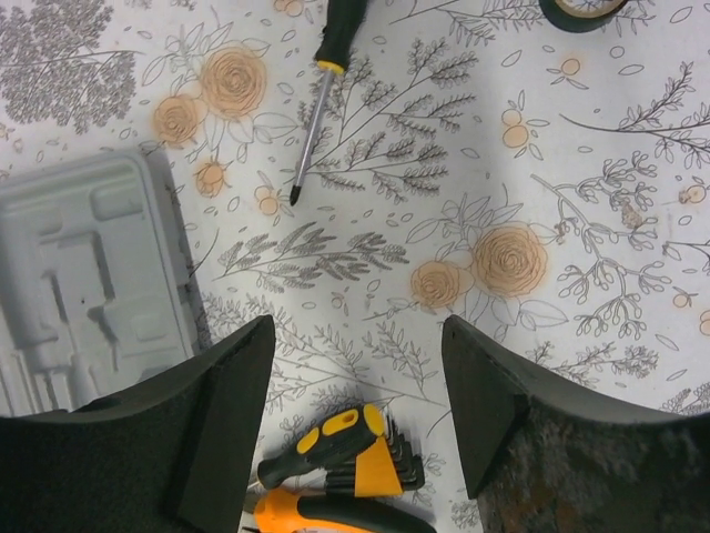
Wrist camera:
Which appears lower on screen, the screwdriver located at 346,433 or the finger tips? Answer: The screwdriver located at 346,433.
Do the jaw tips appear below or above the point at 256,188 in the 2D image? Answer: Below.
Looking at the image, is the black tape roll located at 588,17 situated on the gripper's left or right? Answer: right
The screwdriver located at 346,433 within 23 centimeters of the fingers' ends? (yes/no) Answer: Yes.
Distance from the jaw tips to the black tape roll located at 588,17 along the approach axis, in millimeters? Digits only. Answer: 140
